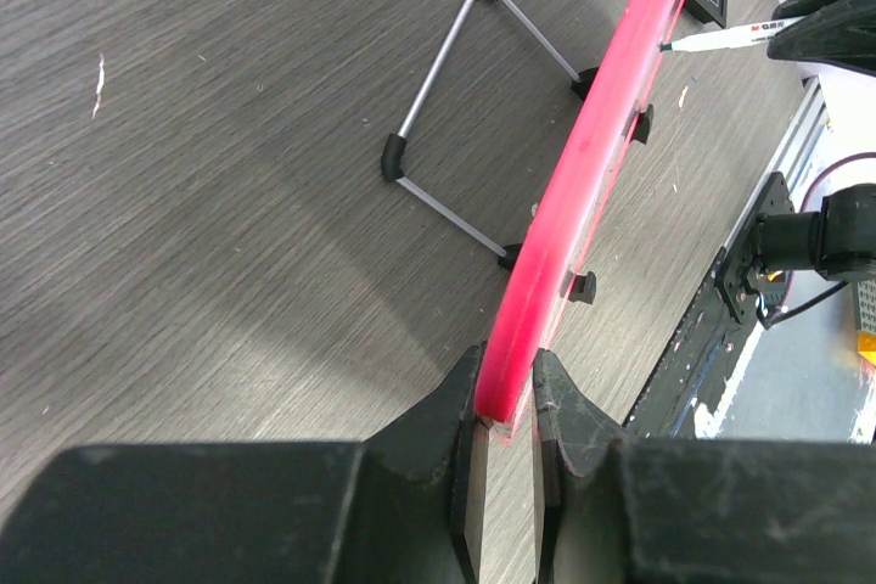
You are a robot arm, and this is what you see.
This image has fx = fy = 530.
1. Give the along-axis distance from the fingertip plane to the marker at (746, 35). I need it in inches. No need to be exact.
8
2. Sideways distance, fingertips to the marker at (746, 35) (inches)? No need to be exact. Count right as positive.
5
